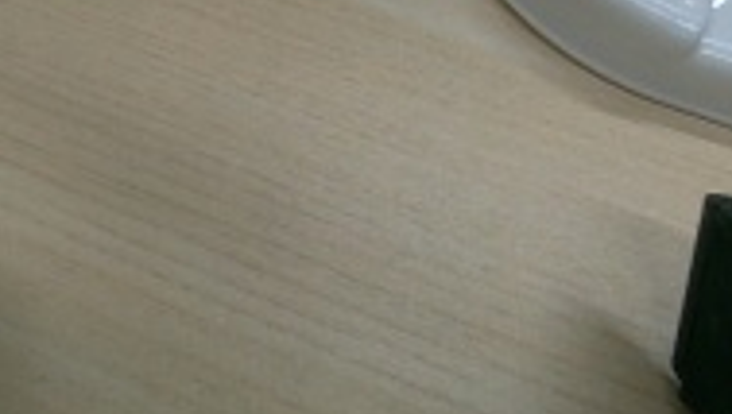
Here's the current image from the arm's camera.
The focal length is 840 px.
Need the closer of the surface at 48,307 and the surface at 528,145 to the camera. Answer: Pretty sure it's the surface at 48,307.
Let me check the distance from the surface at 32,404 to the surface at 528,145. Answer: Around 7.4 centimeters.
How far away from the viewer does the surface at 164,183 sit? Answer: 11.0 centimeters from the camera.
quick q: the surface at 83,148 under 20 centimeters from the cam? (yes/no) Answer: Yes.
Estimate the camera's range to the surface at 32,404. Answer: Maybe 9.5 centimeters.
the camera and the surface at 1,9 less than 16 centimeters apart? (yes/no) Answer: Yes.
